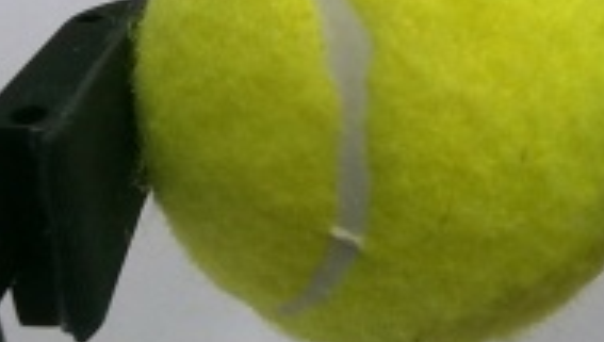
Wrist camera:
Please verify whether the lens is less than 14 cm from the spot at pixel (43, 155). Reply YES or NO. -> YES.
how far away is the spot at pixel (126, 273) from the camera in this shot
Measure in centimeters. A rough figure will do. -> 23 cm from the camera.
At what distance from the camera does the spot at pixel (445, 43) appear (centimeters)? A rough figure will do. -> Roughly 7 cm.
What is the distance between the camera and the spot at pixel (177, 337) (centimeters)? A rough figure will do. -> Close to 22 cm.
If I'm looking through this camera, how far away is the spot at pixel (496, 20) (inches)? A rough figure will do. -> Roughly 3 in from the viewpoint.
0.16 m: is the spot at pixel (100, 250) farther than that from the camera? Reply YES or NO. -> NO.
